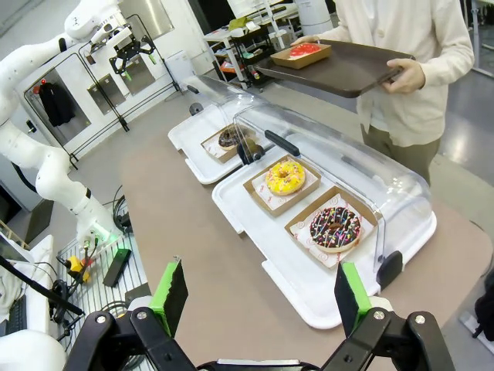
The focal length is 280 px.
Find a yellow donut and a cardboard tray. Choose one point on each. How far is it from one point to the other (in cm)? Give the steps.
Yellow donut: at (285, 178), depth ≈ 63.3 cm
Cardboard tray: at (248, 185), depth ≈ 67.2 cm
Difference across the image ≈ 8.7 cm
Depth difference = 67.2 - 63.3 = 3.9 cm
Straight-line distance = √(difference across the image² + depth difference²) = √(8.7² + 3.9²) = 9.5 cm
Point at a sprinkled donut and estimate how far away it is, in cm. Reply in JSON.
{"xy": [335, 228], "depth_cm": 48.8}
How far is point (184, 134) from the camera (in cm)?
104.1
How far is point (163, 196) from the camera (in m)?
0.82
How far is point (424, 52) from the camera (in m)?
0.51
